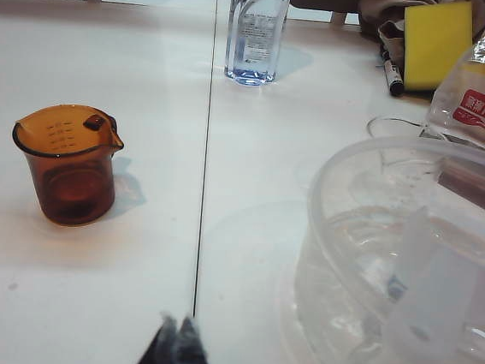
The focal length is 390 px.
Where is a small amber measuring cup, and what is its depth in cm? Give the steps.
Pixel: (69, 142)
Edge pixels: (54, 106), (99, 216)
Size in the image = √((99 − 54)² + (216 − 106)²) = 119 px
Physical size ≈ 7.9 cm
Distance = focal length × physical size / size in the image = 390 × 7.9 / 119 = 25.9 cm
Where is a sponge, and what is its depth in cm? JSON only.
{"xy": [438, 29], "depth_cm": 44.3}
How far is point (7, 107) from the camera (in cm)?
37.0
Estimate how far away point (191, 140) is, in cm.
35.3
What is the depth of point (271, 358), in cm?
20.3
